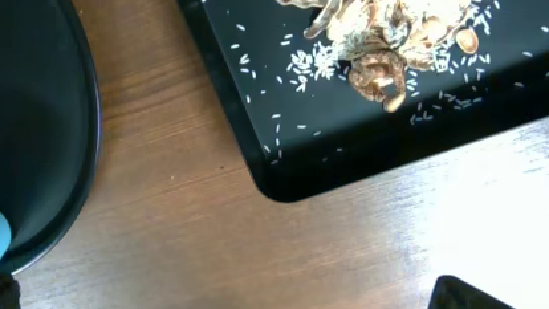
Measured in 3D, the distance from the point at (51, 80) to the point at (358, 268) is 30.2 centimetres.
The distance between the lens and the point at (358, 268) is 39.1 centimetres.
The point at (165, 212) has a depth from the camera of 36.4 centimetres.
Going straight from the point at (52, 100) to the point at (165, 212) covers 13.1 centimetres.
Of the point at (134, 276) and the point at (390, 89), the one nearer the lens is the point at (390, 89).
